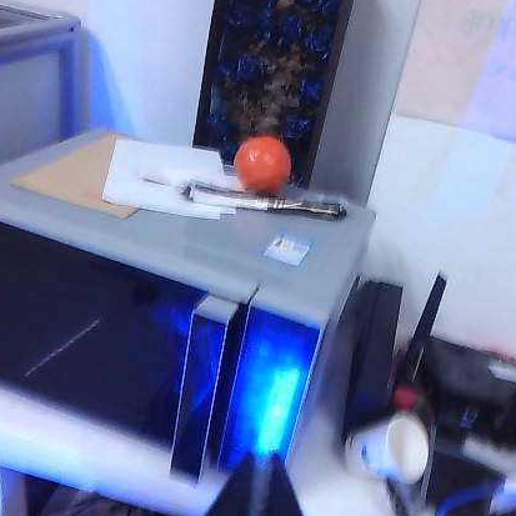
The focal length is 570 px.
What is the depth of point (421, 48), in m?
0.834
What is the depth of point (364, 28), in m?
1.015
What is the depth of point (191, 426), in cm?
60.7
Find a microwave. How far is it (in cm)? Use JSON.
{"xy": [198, 339], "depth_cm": 54.6}
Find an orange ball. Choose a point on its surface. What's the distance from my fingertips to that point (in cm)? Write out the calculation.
Where the fingertips would meet: at (261, 461), depth ≈ 9.6 cm
Orange ball: at (261, 158), depth ≈ 74.3 cm
Ahead = object depth − fingertip depth = 74.3 − 9.6 = 64.7 cm
Right of the fingertips ≈ -6.0 cm
Down from the fingertips ≈ -14.5 cm
Distance = √(ahead² + right² + down²) = √(64.7² + (-6.0)² + (-14.5)²) = 66.6 cm
